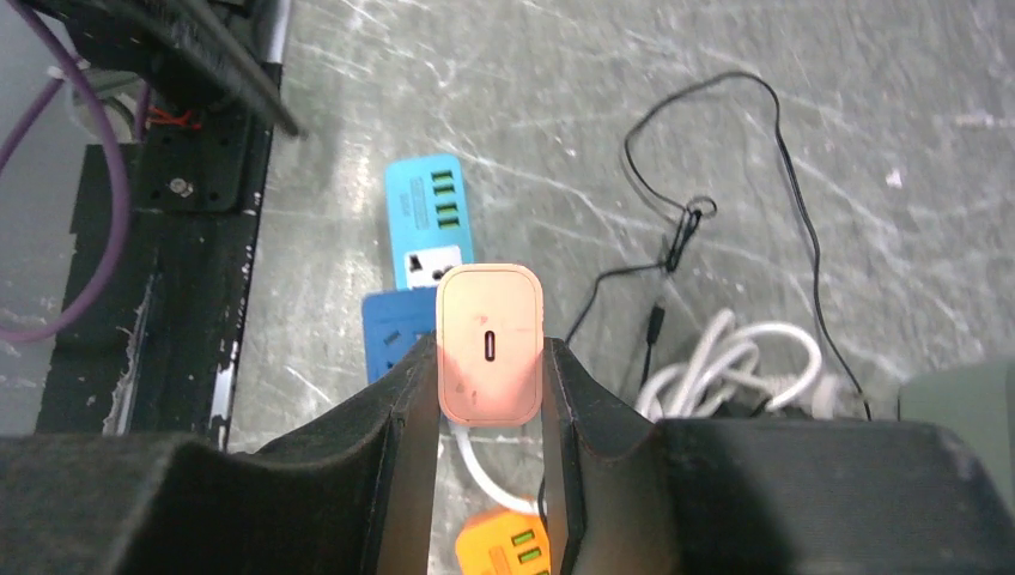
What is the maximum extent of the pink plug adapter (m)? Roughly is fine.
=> 0.04
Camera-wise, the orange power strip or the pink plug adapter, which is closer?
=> pink plug adapter
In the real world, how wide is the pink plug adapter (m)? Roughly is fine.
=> 0.03
